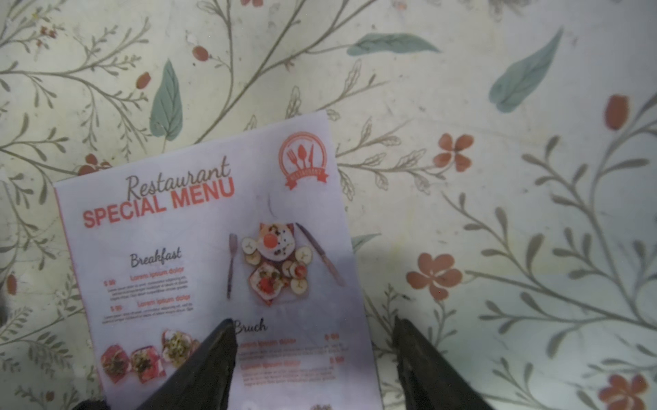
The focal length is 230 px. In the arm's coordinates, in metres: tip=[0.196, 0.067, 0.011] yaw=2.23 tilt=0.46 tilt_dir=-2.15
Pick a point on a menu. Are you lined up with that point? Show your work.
Menu: pixel (208, 232)
Spot straight below the gripper: (322, 323)
Offset right in the image ≈ -0.054 m
Offset up in the image ≈ 0.036 m
Image right, in the arm's axes = (cos(yaw), sin(yaw)) = (cos(2.23), sin(2.23)) = (-0.612, 0.790)
Image up, in the arm's axes = (-sin(yaw), cos(yaw)) = (-0.790, -0.612)
Move = offset right * image right + offset up * image up = -0.054 * (-0.612, 0.790) + 0.036 * (-0.790, -0.612) = (0.005, -0.065) m
Goal = tip + move = (0.196, 0.067) + (0.005, -0.065) = (0.201, 0.002) m
Distance to move = sqrt(0.005^2 + (-0.065)^2) = 0.065 m
Lined up (within 0.02 m)? 0.065 >= 0.02, so no
